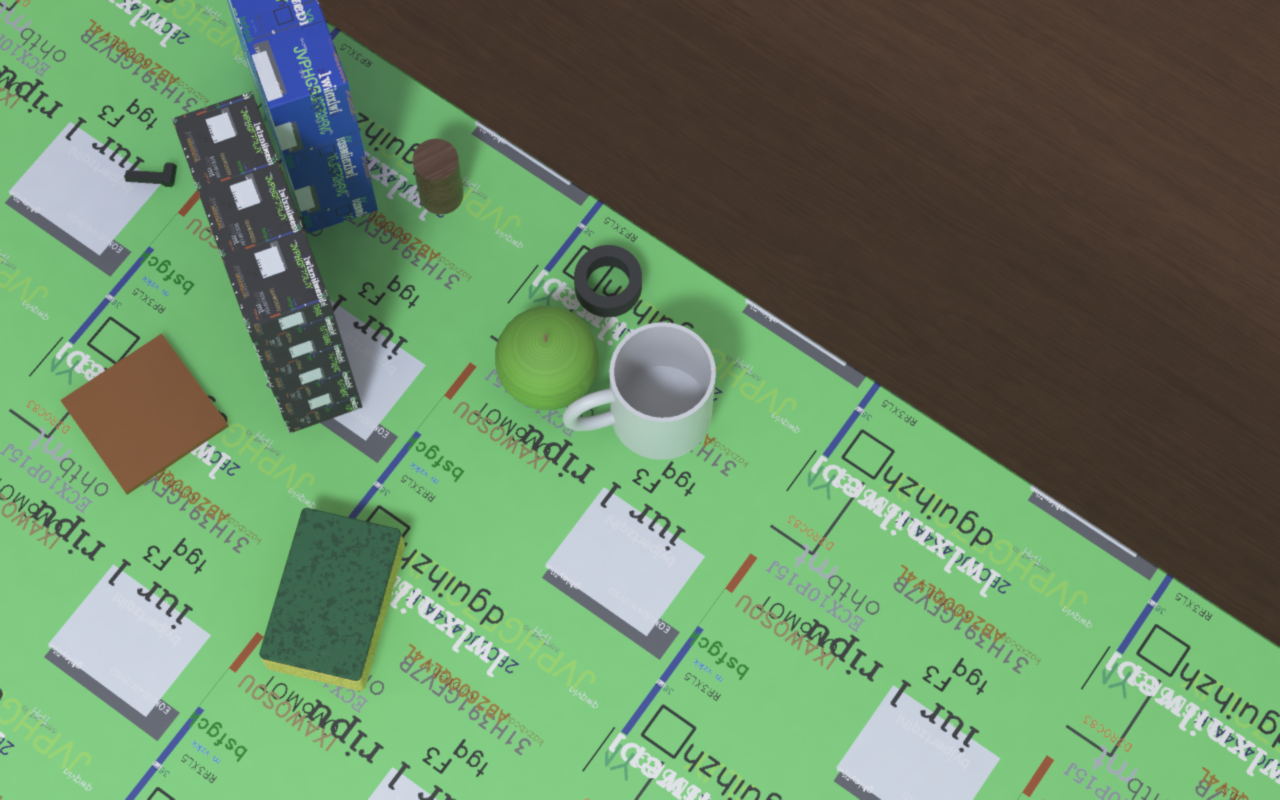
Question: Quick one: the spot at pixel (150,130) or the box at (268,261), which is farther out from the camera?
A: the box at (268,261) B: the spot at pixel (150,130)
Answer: B

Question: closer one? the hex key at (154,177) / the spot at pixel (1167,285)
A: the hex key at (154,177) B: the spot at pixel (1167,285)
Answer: A

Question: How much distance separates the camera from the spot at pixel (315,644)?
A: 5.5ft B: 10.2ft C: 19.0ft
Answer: A

